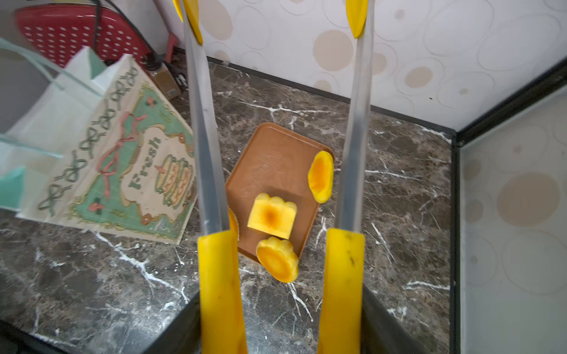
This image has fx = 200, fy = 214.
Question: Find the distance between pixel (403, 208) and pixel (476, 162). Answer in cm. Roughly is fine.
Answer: 26 centimeters.

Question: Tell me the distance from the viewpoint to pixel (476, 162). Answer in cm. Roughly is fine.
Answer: 53 centimeters.

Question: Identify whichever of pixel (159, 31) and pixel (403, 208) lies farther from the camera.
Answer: Pixel (159, 31).

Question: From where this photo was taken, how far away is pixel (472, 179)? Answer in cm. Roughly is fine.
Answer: 53 centimeters.

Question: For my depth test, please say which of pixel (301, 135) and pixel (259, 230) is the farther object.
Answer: Pixel (301, 135).

